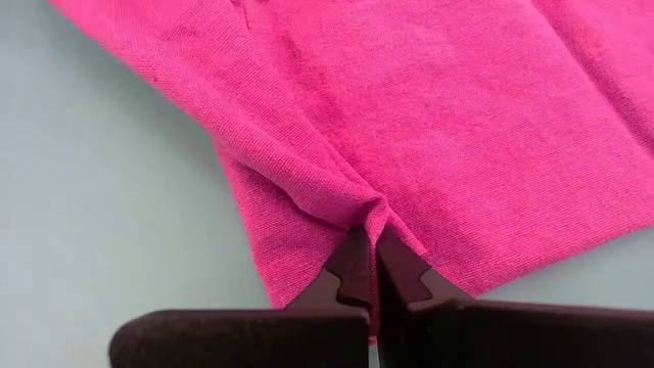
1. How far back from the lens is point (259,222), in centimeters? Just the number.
12.7
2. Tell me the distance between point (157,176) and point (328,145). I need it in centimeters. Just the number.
7.6
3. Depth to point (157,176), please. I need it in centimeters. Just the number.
14.3
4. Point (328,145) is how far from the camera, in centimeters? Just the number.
13.3
